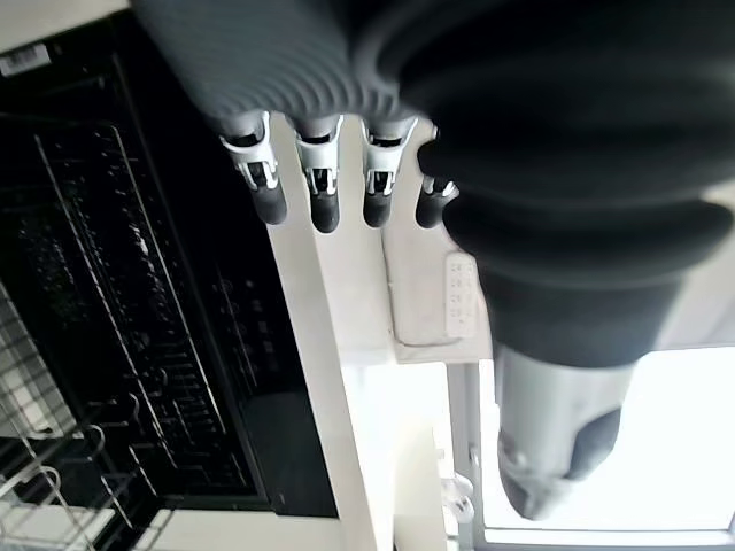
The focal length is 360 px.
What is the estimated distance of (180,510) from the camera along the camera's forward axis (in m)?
0.51

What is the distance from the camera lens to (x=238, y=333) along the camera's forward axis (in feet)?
1.24

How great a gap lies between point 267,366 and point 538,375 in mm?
352

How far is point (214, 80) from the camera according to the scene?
0.07m

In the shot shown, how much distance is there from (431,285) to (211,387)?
0.58m

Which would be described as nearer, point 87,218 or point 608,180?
point 608,180

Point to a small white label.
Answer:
(26,57)

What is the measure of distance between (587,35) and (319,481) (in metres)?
0.49

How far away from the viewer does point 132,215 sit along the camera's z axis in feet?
1.16

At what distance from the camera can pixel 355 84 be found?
0.205 feet

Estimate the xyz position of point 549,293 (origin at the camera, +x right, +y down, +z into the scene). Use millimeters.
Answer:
(31, 0, 63)

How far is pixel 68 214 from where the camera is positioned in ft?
1.18

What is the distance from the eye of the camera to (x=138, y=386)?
1.434 feet

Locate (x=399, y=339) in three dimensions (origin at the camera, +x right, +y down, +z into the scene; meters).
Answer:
(0.065, 0.116, 0.942)

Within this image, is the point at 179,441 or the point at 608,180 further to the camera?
the point at 179,441

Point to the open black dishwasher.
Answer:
(137, 346)

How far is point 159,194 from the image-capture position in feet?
1.10

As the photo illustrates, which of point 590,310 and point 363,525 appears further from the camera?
point 363,525

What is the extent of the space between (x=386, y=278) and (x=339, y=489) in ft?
1.80
